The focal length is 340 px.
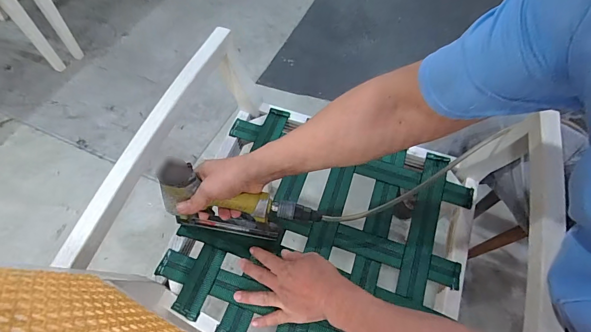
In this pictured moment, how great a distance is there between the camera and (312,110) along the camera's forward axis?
1378 mm

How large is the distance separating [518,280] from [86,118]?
5.120 ft

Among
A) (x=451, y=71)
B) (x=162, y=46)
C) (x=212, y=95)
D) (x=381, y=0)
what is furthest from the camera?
(x=381, y=0)

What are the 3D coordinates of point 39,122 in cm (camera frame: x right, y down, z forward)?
(-96.2, -16.4, 126.2)

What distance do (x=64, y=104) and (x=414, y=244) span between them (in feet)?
4.47

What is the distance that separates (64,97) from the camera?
4.319 ft

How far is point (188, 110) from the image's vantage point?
4.193 feet

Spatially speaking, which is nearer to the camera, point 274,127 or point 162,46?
point 274,127

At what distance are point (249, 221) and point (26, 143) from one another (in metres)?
1.10

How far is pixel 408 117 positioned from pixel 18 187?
1275 mm

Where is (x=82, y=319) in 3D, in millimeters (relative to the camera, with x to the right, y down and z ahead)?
(-161, 116, 254)

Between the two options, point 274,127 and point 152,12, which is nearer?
point 274,127

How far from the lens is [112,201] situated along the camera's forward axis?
1.433ft

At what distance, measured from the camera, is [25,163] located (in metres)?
1.16

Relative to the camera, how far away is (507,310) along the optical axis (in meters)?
0.92

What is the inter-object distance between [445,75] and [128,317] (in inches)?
15.36

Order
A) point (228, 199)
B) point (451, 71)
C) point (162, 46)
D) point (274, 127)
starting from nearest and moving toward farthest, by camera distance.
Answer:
point (451, 71), point (228, 199), point (274, 127), point (162, 46)

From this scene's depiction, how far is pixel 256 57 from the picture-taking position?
1.42 metres

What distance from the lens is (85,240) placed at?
40.9cm

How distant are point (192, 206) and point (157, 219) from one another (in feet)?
2.09

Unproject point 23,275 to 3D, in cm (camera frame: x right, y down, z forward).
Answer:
(-22.3, 9.0, 27.6)

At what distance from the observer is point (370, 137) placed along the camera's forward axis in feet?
1.42

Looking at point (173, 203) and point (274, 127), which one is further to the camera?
point (274, 127)
